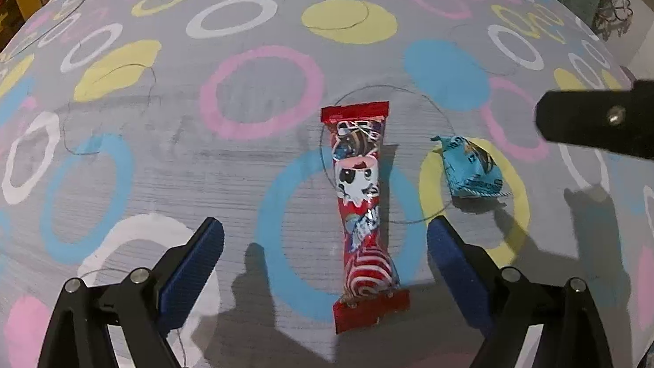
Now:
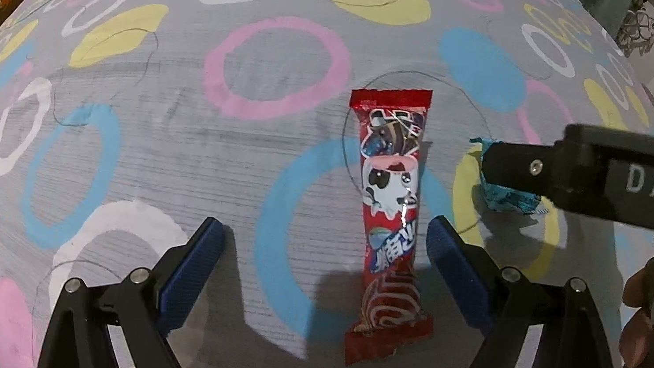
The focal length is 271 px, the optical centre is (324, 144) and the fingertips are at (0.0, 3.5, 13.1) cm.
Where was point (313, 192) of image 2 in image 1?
[299, 194]
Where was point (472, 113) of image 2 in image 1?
[436, 115]
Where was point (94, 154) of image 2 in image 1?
[109, 177]
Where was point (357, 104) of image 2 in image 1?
[326, 119]
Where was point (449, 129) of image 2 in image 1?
[413, 132]
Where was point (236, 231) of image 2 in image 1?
[239, 230]
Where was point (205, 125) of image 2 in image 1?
[206, 147]
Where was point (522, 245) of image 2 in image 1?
[490, 227]
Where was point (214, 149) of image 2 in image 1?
[215, 166]
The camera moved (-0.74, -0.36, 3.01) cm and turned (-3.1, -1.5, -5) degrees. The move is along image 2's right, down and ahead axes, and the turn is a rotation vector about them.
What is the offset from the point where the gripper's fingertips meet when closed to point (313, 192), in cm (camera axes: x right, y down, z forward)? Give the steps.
Same point in image 1: (299, 194)
Lens distortion: small
Without the rotation = (299, 194) rotated by (3.1, 1.5, 5) degrees = (303, 177)
Parallax in y = 177 − 192 = -15 px
Pixels from centre = 177 − 144 = 33 px
Depth = (focal length × move down − pixels from centre × move ahead) / parallax = (271 × (-0.36) − 33 × 3.01) / (-15) = (-97.56 − 99.33) / (-15) = -196.89 / (-15) = 13.1 cm
Right of the camera = (x − centre x) × depth / focal length = (313 − 324) × 13.1 / 271 = -0.5 cm
Down from the camera = (y − centre y) × depth / focal length = (192 − 144) × 13.1 / 271 = 2.3 cm
From the fingertips = (right, down, depth) − fingertips = (-0.5, 2.3, 13.1) − (0.0, 3.5, 13.1) = (-0.5, -1.2, 0.0) cm
Would closing now pinch that exact spot? maybe
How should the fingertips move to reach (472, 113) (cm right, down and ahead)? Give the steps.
Same point in image 1: (436, 115)
Lens distortion: too large to triangulate
Depth ≈ 17.1 cm
Right of the camera ≈ 10.5 cm
Down from the camera ≈ -2.3 cm
From the fingertips = (right, down, depth) − fingertips = (10.5, -2.3, 17.1) − (0.0, 3.5, 13.1) = (10.5, -5.8, 4.0) cm
Would closing now pinch that exact spot? no
